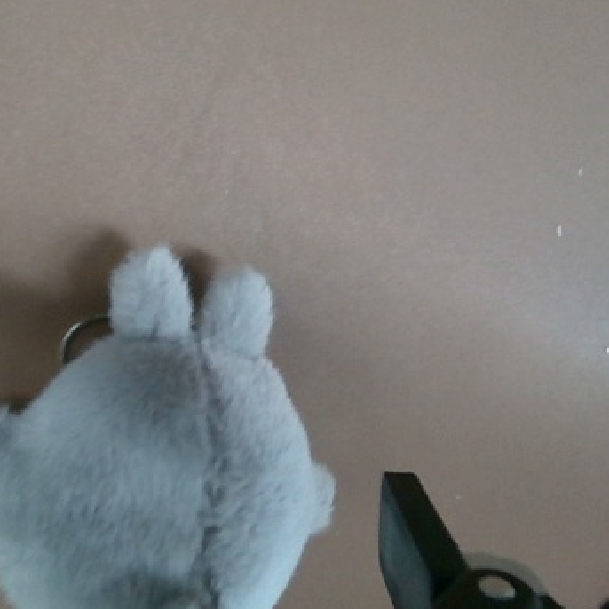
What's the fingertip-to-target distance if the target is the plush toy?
9 millimetres
